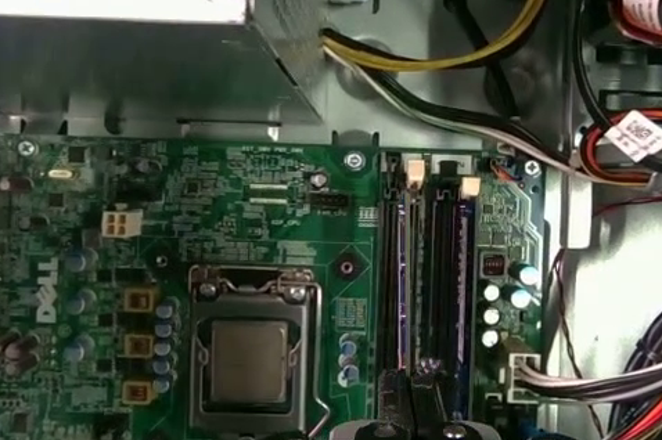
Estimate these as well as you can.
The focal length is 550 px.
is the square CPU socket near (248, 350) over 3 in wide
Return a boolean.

false

